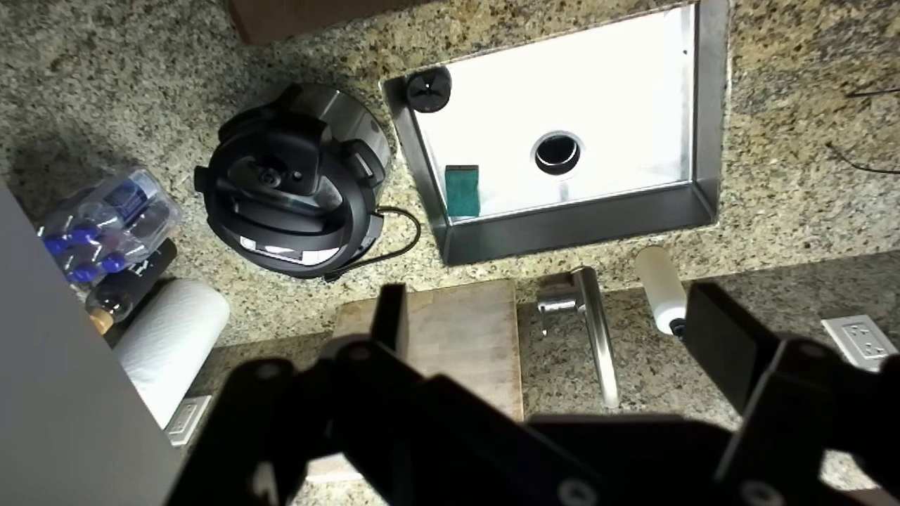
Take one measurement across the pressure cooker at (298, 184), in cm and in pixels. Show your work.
Physical size: about 30.1 cm
Edge pixels: (233, 250), (370, 113)
Size in pixels = sqrt((370 - 233)^2 + (250 - 113)^2) = 194 px
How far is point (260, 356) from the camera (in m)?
1.138
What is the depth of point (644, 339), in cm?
94.6
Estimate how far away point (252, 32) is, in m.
0.826
